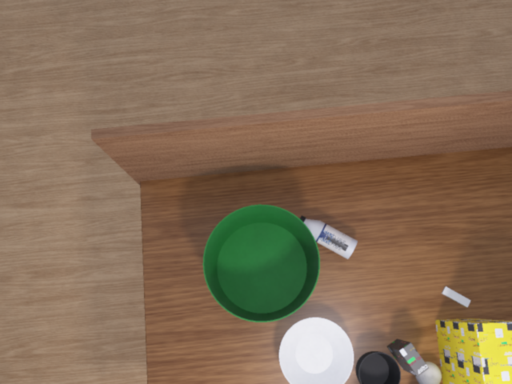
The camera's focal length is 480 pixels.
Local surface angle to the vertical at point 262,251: 90°
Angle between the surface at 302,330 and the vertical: 38°
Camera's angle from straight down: 13°
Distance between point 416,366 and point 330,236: 33 centimetres
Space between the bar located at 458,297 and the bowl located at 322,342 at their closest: 26 centimetres
